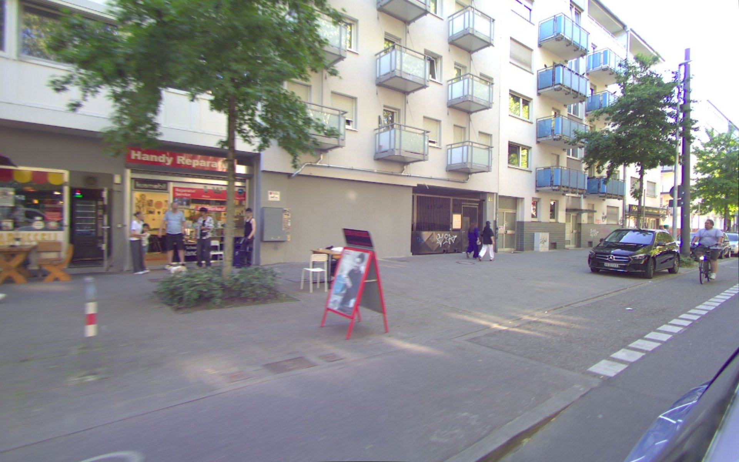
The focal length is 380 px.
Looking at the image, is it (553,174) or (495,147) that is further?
(553,174)

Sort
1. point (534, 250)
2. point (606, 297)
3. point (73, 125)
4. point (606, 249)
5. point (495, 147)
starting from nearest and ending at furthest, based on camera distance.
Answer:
point (606, 297) → point (73, 125) → point (606, 249) → point (495, 147) → point (534, 250)

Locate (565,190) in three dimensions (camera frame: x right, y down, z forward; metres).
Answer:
(12.70, -2.17, 24.16)

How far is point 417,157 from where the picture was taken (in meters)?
15.8

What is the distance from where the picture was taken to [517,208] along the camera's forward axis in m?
21.7

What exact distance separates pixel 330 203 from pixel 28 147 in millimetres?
8349

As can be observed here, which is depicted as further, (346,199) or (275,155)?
(346,199)

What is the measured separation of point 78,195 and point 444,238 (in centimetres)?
1381

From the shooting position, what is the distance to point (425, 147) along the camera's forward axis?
1450cm

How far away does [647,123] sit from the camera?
56.6 feet

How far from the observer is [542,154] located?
22629 mm

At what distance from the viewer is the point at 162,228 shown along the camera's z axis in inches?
438

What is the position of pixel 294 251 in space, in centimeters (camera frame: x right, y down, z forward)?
(-235, 82, 1282)

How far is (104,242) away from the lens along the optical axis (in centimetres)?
962

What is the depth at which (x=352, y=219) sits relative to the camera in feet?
46.9

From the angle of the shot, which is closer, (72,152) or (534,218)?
(72,152)

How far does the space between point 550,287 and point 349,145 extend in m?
8.03

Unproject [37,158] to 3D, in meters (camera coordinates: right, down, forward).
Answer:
(-8.16, -1.64, 9.52)

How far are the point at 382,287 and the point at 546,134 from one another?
18.2 m

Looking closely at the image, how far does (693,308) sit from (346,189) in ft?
33.0

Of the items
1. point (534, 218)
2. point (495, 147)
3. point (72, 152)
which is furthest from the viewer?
point (534, 218)

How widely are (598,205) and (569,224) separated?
406 cm

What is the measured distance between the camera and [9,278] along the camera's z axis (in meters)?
8.67
